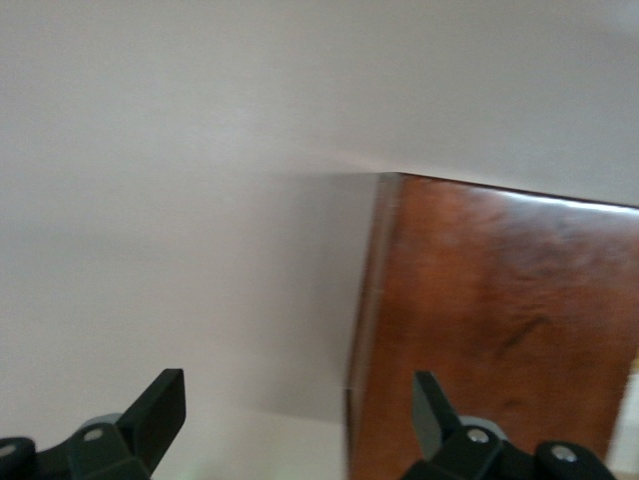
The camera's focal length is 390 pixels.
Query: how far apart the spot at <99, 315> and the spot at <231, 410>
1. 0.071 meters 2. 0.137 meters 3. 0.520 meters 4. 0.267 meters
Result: 4.
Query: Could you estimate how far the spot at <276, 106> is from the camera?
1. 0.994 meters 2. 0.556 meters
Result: 2.
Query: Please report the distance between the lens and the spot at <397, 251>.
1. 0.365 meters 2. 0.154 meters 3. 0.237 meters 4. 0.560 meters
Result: 1.
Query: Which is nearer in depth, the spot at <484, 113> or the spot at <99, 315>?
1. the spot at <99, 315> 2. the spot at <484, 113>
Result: 2.
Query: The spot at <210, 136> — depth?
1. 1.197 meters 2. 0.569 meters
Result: 2.
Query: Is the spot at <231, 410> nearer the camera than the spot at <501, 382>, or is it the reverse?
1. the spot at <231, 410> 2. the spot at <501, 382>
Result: 2.
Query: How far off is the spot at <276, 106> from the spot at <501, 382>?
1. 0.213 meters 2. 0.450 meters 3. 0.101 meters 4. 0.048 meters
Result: 2.
